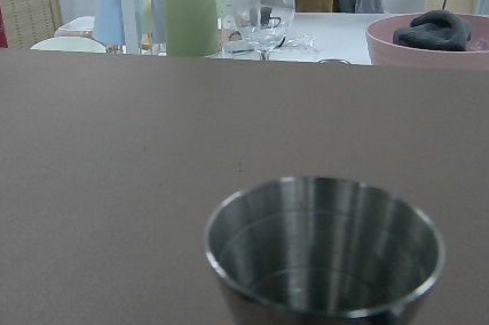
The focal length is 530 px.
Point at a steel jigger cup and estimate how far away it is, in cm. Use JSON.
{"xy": [323, 270], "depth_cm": 13.3}
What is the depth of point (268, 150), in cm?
39.8
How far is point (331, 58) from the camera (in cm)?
90.2
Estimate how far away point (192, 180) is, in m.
0.36
